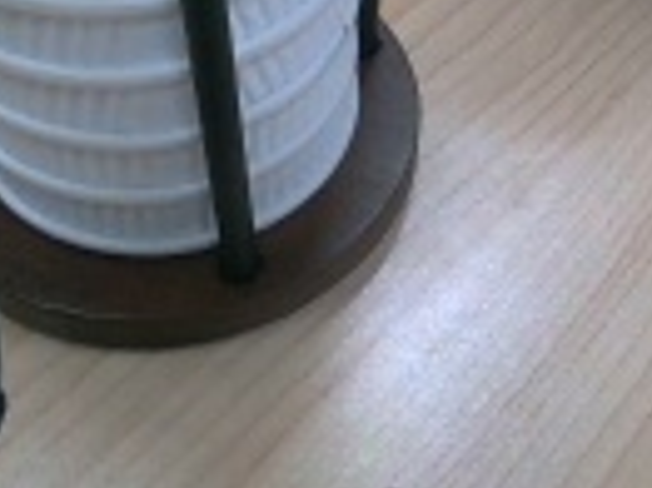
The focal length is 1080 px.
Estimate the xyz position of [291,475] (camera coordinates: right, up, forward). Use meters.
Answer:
(-0.006, -0.041, 0.194)

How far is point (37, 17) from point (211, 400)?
77 mm

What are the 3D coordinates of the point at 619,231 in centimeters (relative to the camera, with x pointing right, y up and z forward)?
(6.3, 0.3, 22.6)

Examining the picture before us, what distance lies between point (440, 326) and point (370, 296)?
0.01m

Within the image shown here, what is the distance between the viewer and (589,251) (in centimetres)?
22.3

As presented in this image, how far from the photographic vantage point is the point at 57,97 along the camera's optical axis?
17.6 cm

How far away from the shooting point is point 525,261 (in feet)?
0.73

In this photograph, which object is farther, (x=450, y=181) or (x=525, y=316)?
(x=450, y=181)

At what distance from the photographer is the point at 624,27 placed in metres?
0.26

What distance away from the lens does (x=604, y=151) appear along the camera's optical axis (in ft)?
0.79

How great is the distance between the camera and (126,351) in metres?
0.21

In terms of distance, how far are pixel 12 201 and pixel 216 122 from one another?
58 mm

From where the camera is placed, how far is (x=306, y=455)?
0.642ft

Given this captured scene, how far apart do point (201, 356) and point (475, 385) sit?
0.172 feet

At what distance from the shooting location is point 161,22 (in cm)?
16.2

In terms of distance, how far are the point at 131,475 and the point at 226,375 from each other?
25 mm

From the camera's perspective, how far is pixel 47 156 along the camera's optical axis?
0.19 m

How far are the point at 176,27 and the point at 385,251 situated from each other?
77mm

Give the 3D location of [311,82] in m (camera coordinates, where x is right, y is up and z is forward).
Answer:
(-0.002, 0.029, 0.193)
